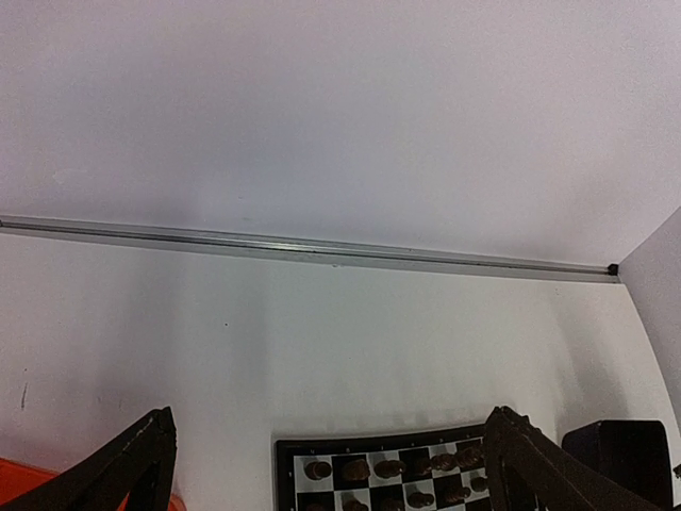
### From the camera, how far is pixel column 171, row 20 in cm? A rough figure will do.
About 23 cm.

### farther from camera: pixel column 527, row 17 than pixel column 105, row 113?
No.

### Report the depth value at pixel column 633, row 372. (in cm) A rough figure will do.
About 44 cm.

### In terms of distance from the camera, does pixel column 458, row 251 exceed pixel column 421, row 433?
Yes.

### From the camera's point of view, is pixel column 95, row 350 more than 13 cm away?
Yes.

